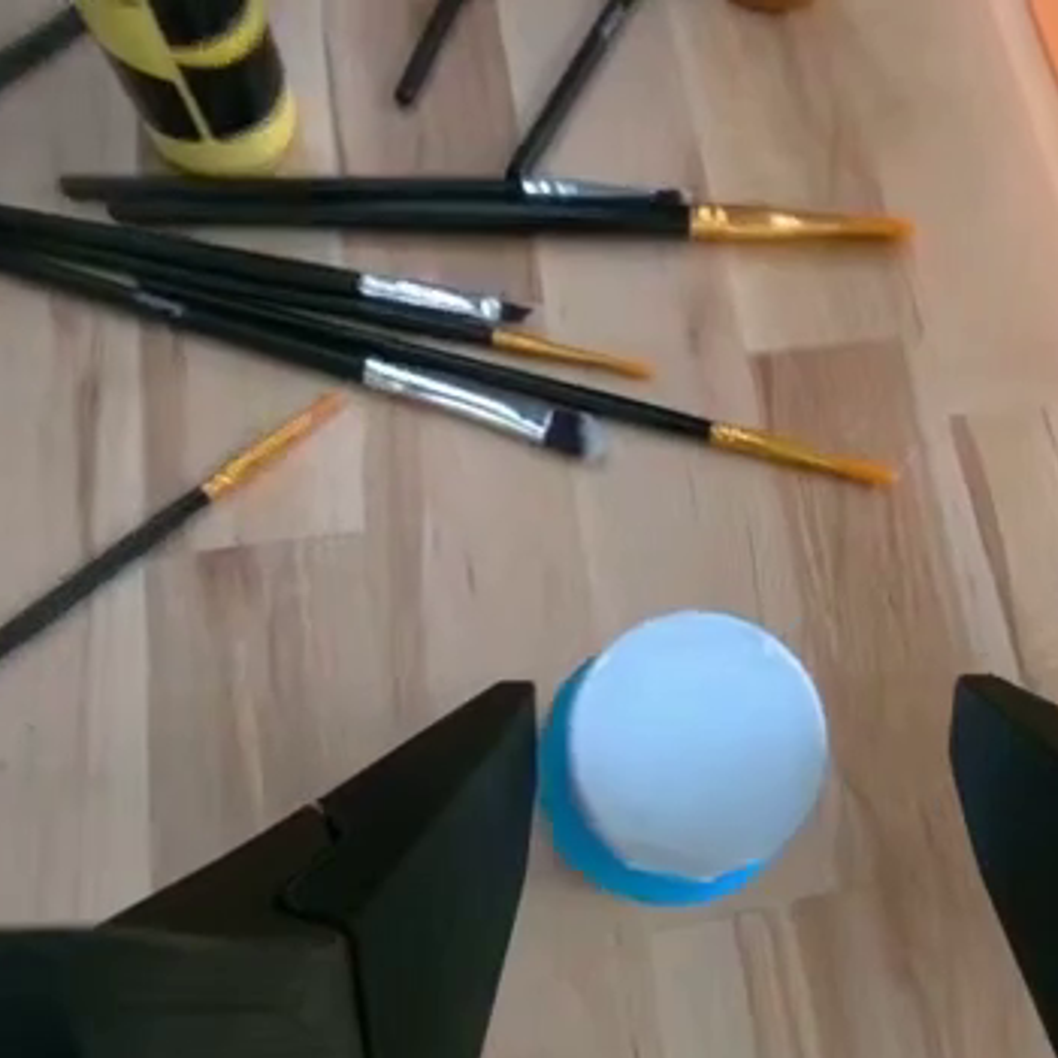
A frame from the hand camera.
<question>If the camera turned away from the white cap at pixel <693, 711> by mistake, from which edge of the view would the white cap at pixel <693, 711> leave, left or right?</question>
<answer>Right.</answer>
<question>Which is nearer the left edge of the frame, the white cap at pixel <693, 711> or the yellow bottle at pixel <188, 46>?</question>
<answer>The yellow bottle.</answer>
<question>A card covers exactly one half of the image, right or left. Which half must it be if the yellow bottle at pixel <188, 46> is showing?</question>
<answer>Right.</answer>
